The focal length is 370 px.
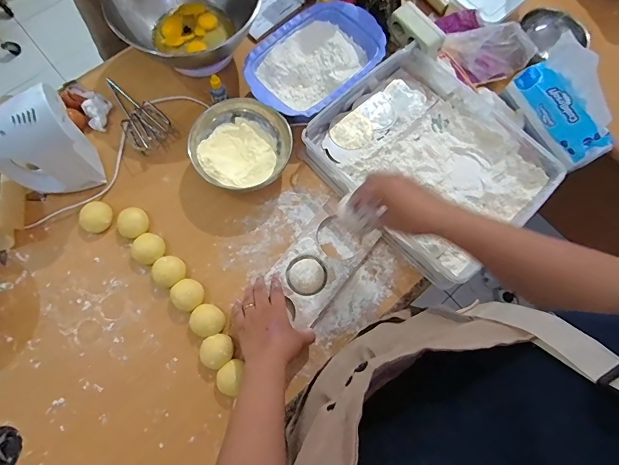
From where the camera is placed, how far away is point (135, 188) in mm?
642

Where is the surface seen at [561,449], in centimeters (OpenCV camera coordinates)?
(12.8, 11.0, 19.5)

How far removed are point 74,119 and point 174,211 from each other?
0.256 m

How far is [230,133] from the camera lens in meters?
0.667

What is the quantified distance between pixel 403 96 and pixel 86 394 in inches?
28.90

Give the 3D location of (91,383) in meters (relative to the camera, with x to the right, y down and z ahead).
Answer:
(-0.336, 0.231, 0.550)

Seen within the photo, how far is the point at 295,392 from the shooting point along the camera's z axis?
0.559 meters

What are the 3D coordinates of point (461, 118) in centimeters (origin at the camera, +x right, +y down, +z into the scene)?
(28.1, -21.3, 70.5)

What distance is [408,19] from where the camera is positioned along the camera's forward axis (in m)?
0.677

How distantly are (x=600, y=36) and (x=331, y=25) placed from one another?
0.582 meters

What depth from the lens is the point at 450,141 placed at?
693 mm

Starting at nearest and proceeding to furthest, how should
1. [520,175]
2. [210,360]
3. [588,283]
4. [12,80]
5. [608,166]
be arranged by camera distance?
1. [588,283]
2. [210,360]
3. [520,175]
4. [608,166]
5. [12,80]

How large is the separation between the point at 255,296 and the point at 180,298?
12.0 centimetres

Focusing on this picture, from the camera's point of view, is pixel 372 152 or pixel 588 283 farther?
pixel 372 152

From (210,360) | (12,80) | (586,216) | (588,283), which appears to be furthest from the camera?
(12,80)

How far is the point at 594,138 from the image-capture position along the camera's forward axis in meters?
0.622

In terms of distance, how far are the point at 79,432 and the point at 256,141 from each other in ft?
1.749

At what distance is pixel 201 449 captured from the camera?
533 mm

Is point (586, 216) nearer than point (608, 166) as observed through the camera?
No

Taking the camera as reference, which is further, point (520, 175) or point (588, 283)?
point (520, 175)

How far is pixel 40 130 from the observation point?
48.9 cm

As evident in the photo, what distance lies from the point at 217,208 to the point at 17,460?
47.5 centimetres

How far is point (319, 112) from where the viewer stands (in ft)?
2.096
